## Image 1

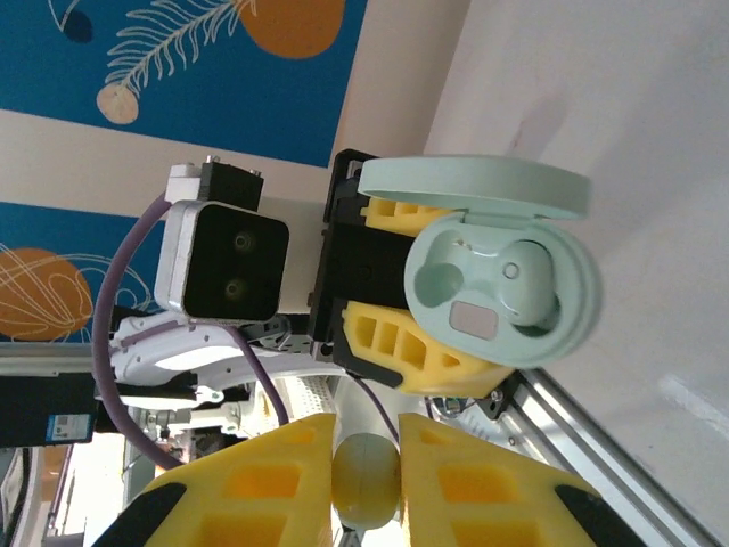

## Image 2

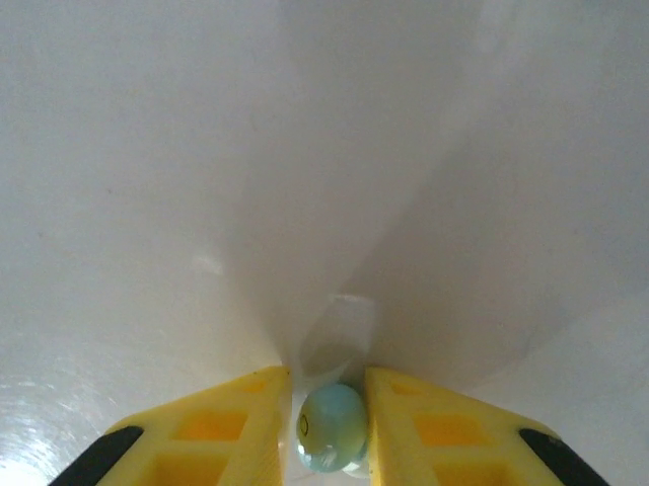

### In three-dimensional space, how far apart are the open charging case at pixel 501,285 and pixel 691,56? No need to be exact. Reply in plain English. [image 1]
Roughly 370 mm.

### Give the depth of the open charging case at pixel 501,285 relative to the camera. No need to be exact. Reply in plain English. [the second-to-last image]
The camera is 114 mm from the open charging case at pixel 501,285.

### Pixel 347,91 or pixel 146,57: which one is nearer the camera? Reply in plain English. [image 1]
It looks like pixel 146,57 is nearer.

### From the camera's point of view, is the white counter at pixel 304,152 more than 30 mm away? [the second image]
yes

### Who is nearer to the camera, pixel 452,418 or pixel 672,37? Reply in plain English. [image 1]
The nearer one is pixel 672,37.

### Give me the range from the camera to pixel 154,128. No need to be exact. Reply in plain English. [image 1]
620 mm or so.

